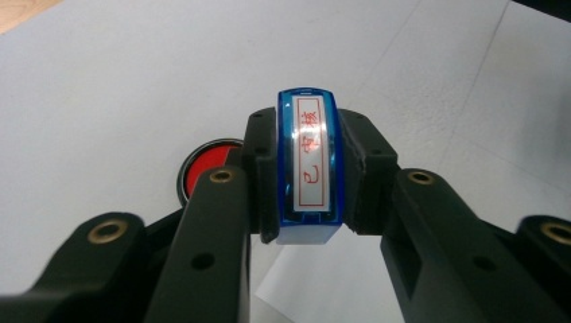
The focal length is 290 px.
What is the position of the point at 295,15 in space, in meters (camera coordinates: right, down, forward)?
(0.011, -0.158, 0.315)

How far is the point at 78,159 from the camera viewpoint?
0.215m

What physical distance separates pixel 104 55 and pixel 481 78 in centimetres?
36.7

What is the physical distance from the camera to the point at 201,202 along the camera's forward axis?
2.72 inches

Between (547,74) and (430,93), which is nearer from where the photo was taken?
(430,93)

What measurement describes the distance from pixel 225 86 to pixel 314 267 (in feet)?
0.553

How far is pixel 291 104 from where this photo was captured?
108 mm

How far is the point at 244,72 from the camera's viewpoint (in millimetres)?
270

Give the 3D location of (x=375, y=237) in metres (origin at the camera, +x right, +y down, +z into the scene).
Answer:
(0.064, 0.054, 0.208)

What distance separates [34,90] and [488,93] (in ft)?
1.350

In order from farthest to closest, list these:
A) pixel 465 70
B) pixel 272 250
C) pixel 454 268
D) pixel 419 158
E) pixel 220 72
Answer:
pixel 465 70
pixel 220 72
pixel 419 158
pixel 272 250
pixel 454 268

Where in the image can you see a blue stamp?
[309,168]

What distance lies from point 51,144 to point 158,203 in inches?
3.83

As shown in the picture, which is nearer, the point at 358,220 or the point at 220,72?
the point at 358,220

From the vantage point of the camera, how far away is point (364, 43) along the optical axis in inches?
11.97

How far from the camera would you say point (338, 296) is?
0.188 meters

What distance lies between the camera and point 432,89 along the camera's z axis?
283mm

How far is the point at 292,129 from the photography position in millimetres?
102
